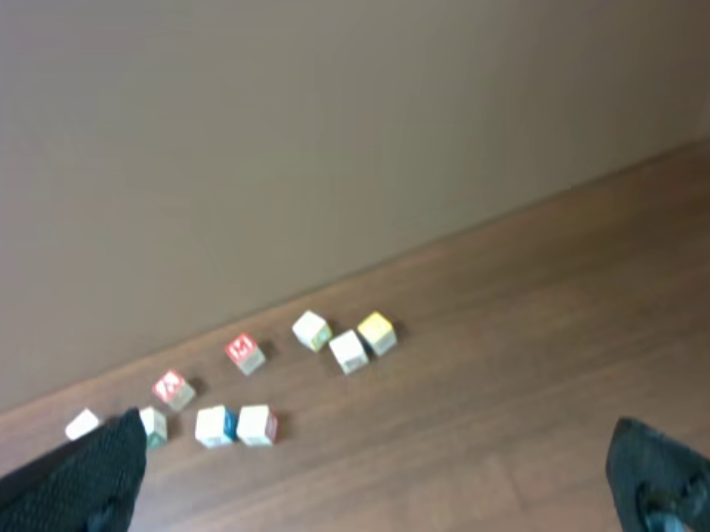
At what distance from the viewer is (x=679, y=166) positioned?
639 mm

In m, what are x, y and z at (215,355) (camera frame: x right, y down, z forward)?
(-0.177, 0.114, 0.620)

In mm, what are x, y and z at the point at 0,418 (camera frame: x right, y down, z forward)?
(-460, 199, 641)

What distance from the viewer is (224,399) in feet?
1.876

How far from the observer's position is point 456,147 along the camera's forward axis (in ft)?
1.851

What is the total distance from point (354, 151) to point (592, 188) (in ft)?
1.159

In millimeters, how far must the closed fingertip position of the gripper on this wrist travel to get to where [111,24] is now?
427

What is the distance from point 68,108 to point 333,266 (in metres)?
0.338

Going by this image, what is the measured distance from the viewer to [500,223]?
2.132 ft

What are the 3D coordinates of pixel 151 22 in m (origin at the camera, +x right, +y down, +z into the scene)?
(-0.167, -0.200, 0.399)

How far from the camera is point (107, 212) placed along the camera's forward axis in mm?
502

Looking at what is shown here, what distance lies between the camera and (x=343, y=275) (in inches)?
25.86

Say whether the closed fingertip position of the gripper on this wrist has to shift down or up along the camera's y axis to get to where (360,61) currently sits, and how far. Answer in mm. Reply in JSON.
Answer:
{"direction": "up", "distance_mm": 234}

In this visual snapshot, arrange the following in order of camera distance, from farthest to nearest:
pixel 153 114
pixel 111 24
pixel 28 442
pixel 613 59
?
1. pixel 28 442
2. pixel 613 59
3. pixel 153 114
4. pixel 111 24

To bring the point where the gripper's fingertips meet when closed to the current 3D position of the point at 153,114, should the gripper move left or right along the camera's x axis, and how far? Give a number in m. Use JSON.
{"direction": "left", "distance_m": 0.190}

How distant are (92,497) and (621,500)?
0.094 m

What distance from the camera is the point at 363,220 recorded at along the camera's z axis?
60.1 cm

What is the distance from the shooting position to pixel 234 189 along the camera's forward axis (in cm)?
52.4

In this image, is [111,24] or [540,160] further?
[540,160]

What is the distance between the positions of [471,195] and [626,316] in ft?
0.771

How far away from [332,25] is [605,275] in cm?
40.7

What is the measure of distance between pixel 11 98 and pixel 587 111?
23.74 inches

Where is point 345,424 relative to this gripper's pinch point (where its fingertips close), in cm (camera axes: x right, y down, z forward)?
(-1.4, 13.4, 41.4)

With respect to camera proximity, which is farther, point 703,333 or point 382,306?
point 382,306

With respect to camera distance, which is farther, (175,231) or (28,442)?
(28,442)

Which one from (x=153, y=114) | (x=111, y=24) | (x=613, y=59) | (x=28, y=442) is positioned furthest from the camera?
(x=28, y=442)

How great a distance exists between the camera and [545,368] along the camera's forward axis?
1.616 feet
